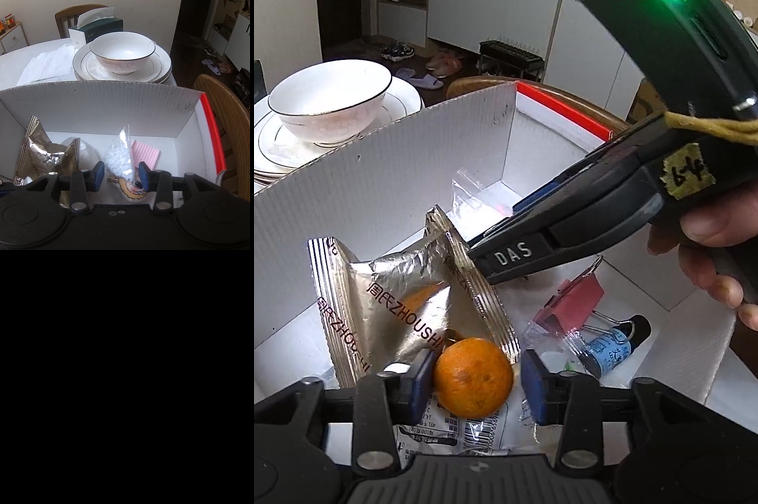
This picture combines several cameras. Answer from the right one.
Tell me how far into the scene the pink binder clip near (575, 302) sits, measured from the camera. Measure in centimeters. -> 22.7 centimeters
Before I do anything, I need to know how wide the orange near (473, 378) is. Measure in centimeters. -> 3.5 centimeters
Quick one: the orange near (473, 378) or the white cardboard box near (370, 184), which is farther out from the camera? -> the white cardboard box
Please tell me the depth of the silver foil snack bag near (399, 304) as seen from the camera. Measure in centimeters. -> 16.0 centimeters
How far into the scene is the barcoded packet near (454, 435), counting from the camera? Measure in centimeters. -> 15.3 centimeters
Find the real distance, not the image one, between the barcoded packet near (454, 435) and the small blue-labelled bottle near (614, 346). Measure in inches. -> 4.8 inches
